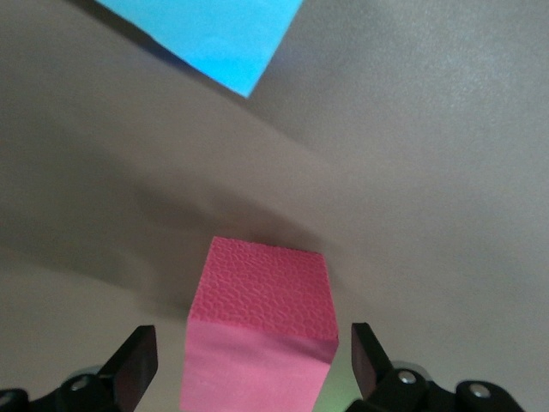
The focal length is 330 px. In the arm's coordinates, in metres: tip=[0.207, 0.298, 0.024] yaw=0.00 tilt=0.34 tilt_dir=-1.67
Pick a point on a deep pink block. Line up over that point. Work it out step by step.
Deep pink block: pixel (257, 344)
Where the gripper would land: (254, 328)
Gap right in the picture ≈ 0.005 m
Gap up in the picture ≈ 0.023 m, ignoring height (the point only appears below the landing spot because of the viewpoint)
Picture right, in the arm's axes = (cos(yaw), sin(yaw)) = (cos(0.00), sin(0.00)) = (1.000, 0.000)
Picture up, in the arm's axes = (-sin(yaw), cos(yaw)) = (0.000, 1.000)
Move = gap right × picture right + gap up × picture up = 0.005 × (1.000, 0.000) + 0.023 × (0.000, 1.000) = (0.005, 0.023) m
New position = tip + move = (0.207, 0.298) + (0.005, 0.023) = (0.212, 0.321) m
Length of the move = √(0.005² + 0.023²) = 0.024 m
Lined up to begin with (within 0.02 m)? 0.024 ≥ 0.02, so no
